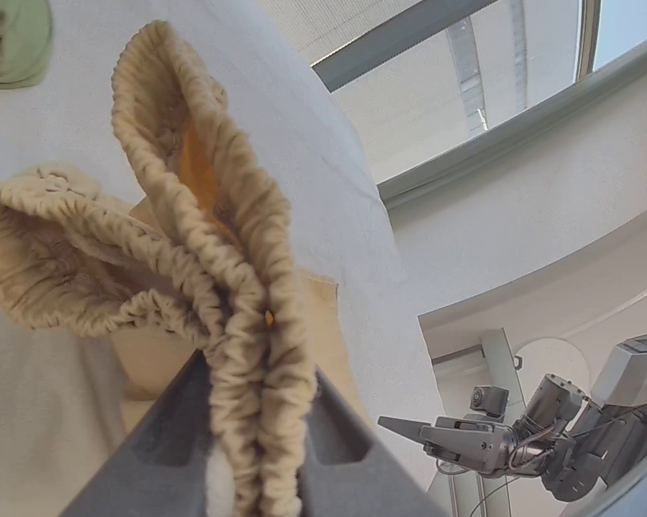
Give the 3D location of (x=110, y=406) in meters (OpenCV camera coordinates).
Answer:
(-0.111, 0.090, 0.152)

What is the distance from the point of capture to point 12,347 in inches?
4.35

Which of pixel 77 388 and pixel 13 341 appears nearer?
pixel 13 341

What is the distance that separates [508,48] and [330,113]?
1.20 metres

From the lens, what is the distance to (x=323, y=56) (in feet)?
4.38

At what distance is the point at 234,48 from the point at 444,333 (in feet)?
8.52

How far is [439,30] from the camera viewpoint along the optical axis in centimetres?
119.0

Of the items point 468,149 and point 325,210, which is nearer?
point 325,210

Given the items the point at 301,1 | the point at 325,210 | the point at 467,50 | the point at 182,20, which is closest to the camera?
the point at 182,20

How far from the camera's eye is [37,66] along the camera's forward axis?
12.5cm

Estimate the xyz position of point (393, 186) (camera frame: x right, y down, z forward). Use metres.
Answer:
(0.464, -0.455, 2.103)

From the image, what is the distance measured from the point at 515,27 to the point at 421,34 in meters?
0.63

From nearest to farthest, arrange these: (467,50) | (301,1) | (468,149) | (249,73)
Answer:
(249,73) < (301,1) < (467,50) < (468,149)

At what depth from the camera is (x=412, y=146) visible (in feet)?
6.45

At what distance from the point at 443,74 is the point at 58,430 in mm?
1887

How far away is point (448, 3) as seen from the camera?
1.12 m

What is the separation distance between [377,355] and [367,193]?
26.11 inches

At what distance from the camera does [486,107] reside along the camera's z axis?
71.36 inches

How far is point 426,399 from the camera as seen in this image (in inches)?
35.01

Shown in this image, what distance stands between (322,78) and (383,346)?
1.21m

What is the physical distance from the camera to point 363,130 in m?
1.74

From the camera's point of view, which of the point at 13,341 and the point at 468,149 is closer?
the point at 13,341

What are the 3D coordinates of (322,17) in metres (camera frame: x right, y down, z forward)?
(0.046, -1.021, 1.147)
